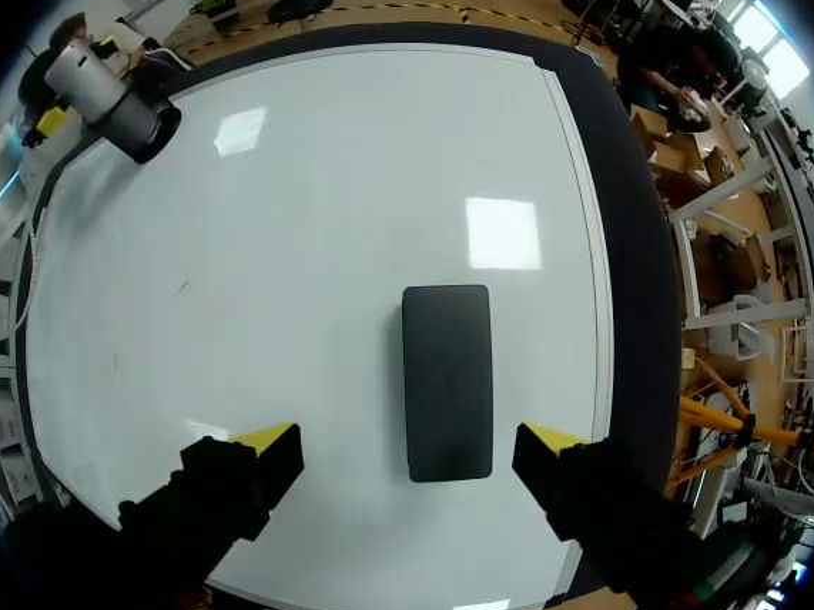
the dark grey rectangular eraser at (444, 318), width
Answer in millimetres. 45mm
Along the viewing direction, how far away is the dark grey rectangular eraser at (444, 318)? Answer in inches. 6.2in
